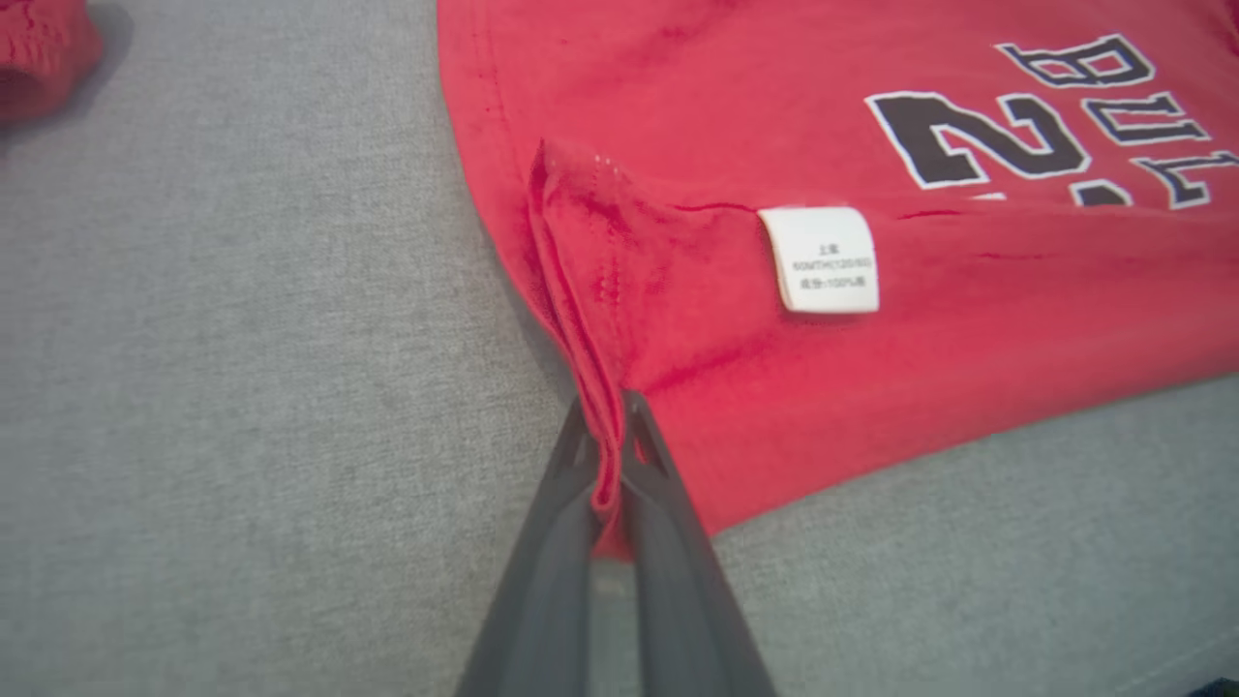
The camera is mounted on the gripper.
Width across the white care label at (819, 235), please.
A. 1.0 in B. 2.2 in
A. 1.0 in
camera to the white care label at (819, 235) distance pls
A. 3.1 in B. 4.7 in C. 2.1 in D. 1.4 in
B. 4.7 in
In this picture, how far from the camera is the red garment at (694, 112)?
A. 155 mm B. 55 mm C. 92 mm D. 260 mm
A. 155 mm
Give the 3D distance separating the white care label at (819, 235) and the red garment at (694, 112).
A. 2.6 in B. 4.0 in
A. 2.6 in
